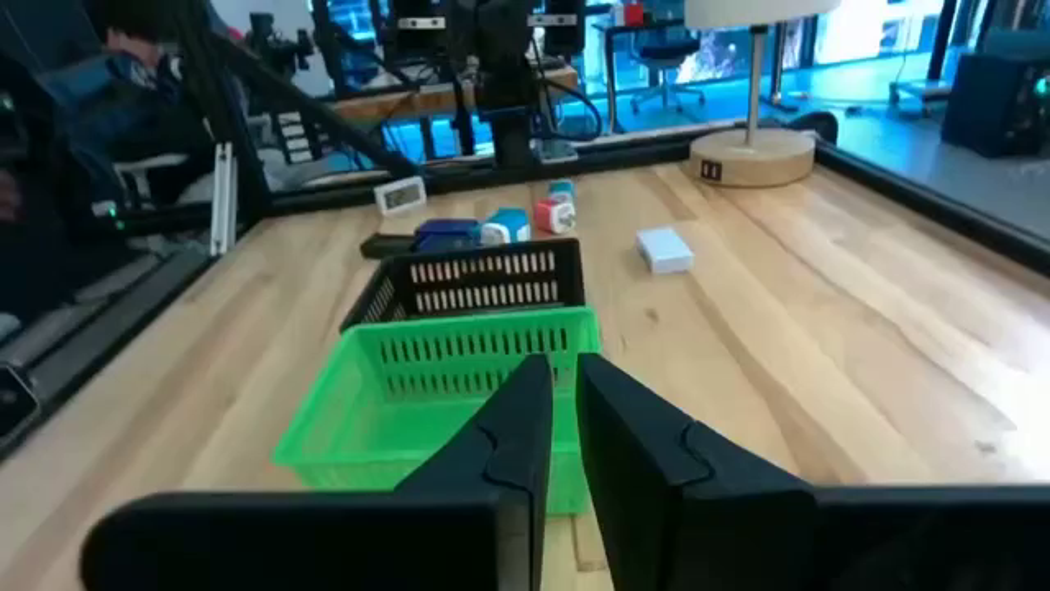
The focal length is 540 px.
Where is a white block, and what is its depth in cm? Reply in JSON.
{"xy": [665, 251], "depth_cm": 46.1}
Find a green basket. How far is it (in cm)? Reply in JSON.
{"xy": [414, 371], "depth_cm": 33.6}
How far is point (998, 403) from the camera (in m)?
0.28
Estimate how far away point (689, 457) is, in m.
0.06
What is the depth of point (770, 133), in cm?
66.7
